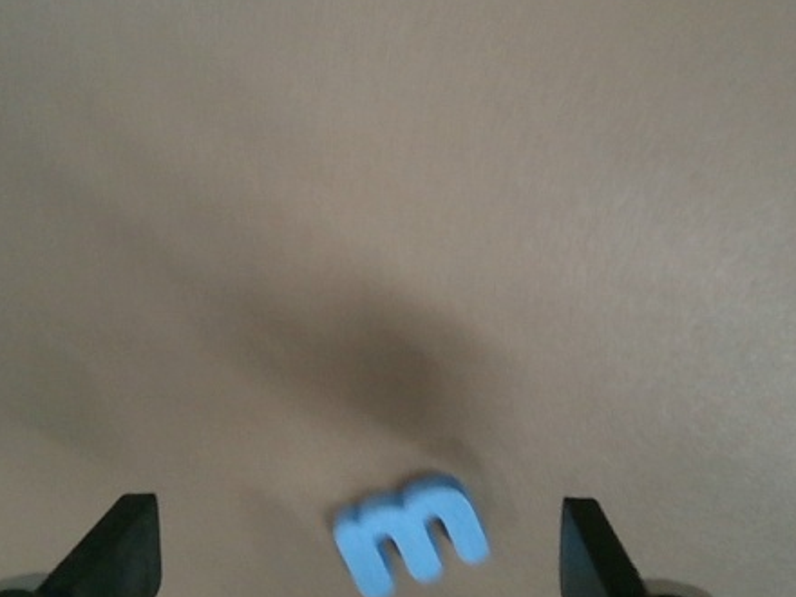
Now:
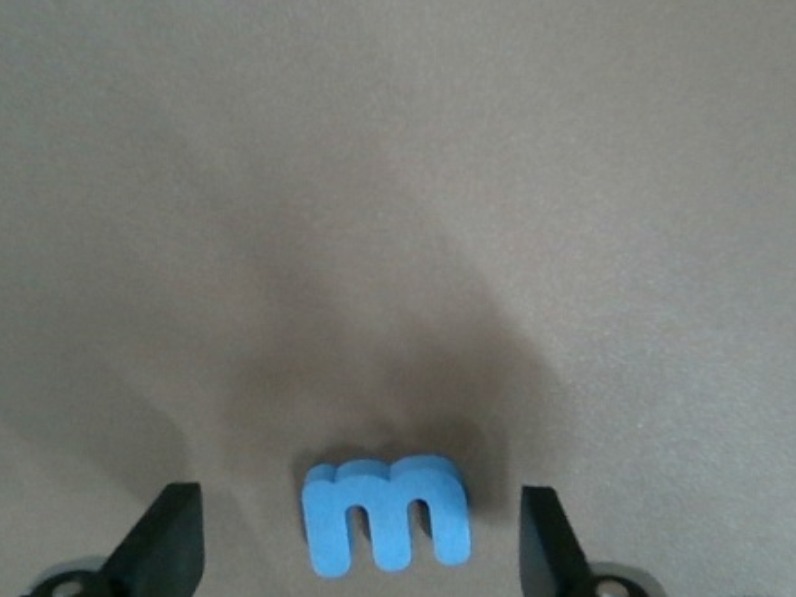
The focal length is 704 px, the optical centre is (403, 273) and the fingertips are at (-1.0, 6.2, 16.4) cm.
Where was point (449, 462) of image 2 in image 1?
[449, 477]
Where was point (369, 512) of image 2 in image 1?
[395, 537]
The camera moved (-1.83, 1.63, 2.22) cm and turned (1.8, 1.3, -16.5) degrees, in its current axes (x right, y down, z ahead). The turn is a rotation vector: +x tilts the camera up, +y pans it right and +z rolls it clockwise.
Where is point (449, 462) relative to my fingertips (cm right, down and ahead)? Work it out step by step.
Same point in image 1: (449, 477)
Lens distortion: small
Corrected for the turn = (449, 477) rotated by (-1.8, -1.3, 16.5) degrees = (370, 503)
Disparity in x = 370 − 449 = -79 px
Pixels from centre = 370 − 403 = -33 px
Depth = (focal length × move right − pixels from centre × move ahead) / disparity = (704 × (-1.83) − (-33) × 2.22) / (-79) = (-1288.32 − (-73.26)) / (-79) = -1215.06 / (-79) = 15.4 cm
Right of the camera = (x − centre x) × depth / focal length = (449 − 403) × 15.4 / 704 = 1.0 cm
Down from the camera = (y − centre y) × depth / focal length = (462 − 273) × 15.4 / 704 = 4.1 cm
Offset = (right, down, depth) − fingertips = (1.0, 4.1, 15.4) − (-1.0, 6.2, 16.4) = (2.0, -2.1, -1.0) cm
Would closing now pinch that exact spot? no
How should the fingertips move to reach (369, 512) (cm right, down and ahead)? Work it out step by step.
Same point in image 1: (395, 537)
Lens distortion: small
Corrected for the turn = (395, 537) rotated by (-1.8, -1.3, 16.5) degrees = (300, 547)
Disparity in x = 300 − 369 = -69 px
Pixels from centre = 300 − 403 = -103 px
Depth = (focal length × move right − pixels from centre × move ahead) / disparity = (704 × (-1.83) − (-103) × 2.22) / (-69) = (-1288.32 − (-228.66)) / (-69) = -1059.66 / (-69) = 15.4 cm
Right of the camera = (x − centre x) × depth / focal length = (369 − 403) × 15.4 / 704 = -0.7 cm
Down from the camera = (y − centre y) × depth / focal length = (512 − 273) × 15.4 / 704 = 5.2 cm
Offset = (right, down, depth) − fingertips = (-0.7, 5.2, 15.4) − (-1.0, 6.2, 16.4) = (0.3, -1.0, -1.0) cm
Would closing now pinch that exact spot? maybe
